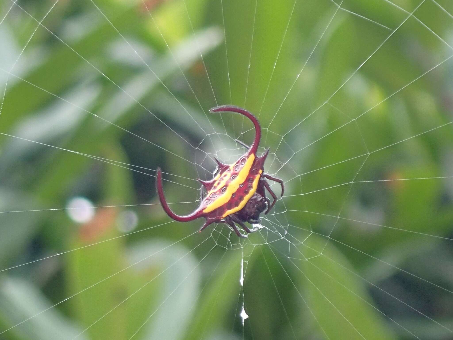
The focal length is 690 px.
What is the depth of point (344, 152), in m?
0.089
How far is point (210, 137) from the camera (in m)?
0.093
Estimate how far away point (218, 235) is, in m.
0.094
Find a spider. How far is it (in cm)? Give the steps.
Pixel: (233, 187)
Endpoints: (200, 231), (260, 127)
Size in the image = sqrt((260 - 200)**2 + (231 - 127)**2) = 120 px
True size ~ 1.3 cm
Distance = focal length * true size / size in the image = 690 * 1.3 / 120 = 7.5 cm
